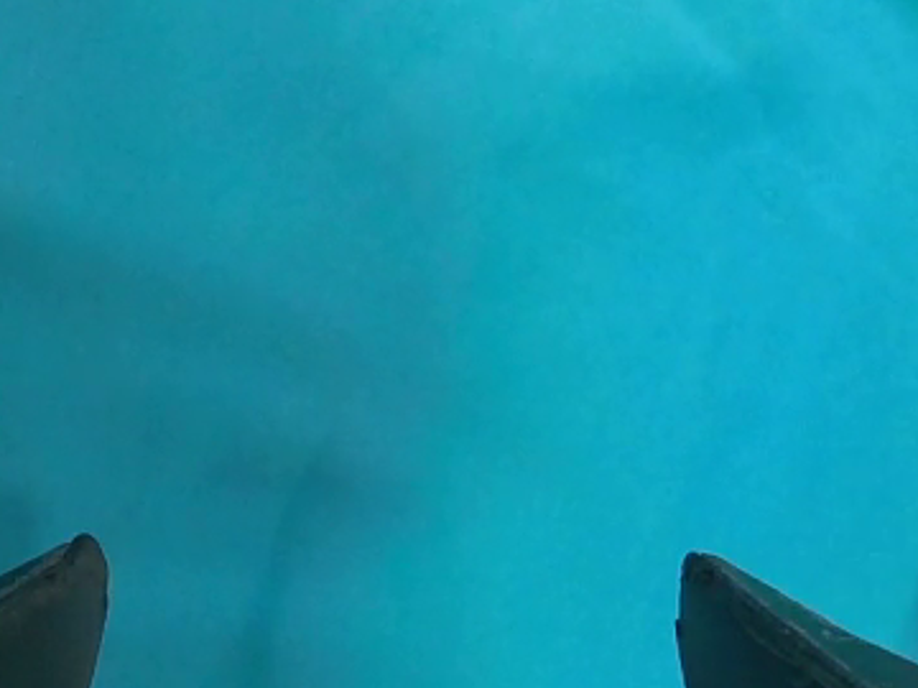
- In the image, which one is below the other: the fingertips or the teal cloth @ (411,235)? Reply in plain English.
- In the image, the fingertips are below the teal cloth @ (411,235).
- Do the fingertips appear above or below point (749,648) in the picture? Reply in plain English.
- The fingertips appear above point (749,648) in the picture.
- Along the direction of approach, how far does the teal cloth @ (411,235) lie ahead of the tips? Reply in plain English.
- Counting only the direction the gripper points, the teal cloth @ (411,235) is ahead of the jaw tips by 3.8 in.
